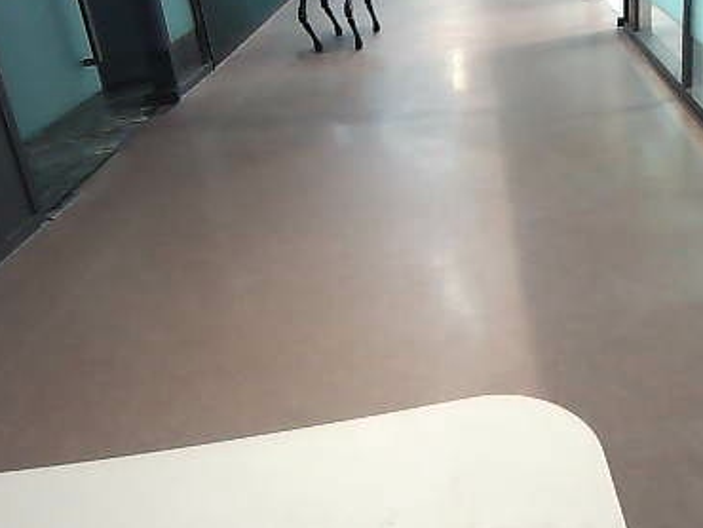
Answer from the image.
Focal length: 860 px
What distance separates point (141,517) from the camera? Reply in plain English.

Measured from the camera, point (141,517) is 0.39 meters away.

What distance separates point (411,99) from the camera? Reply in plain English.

Measured from the camera, point (411,99) is 3.66 meters away.

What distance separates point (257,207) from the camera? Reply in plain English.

Measured from the camera, point (257,207) is 2.78 meters away.

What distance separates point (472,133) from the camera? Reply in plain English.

Measured from the camera, point (472,133) is 3.17 meters away.

